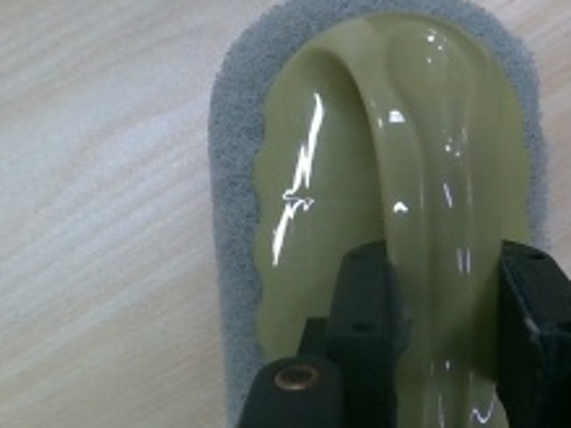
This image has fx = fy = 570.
<question>Depth reading at the raised handle at column 426, row 201, in inches? Number only.</question>
<answer>3.7</answer>
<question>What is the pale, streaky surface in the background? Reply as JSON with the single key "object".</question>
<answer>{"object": "wood-grain surface"}</answer>
<question>Work out how far point column 24, row 94 is from the raised handle at column 426, row 201. Measure in inches. Number only.</question>
<answer>5.0</answer>
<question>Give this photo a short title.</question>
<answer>Gripper holding a scrub brush</answer>
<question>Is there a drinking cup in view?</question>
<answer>No, there is no drinking cup in view.</answer>
<question>Distance of point column 517, row 162 from the lens, in inches? Number only.</question>
<answer>4.3</answer>
<question>what is distance of point column 317, row 169 to the camera
Measure in inches. Number only.</question>
<answer>4.3</answer>
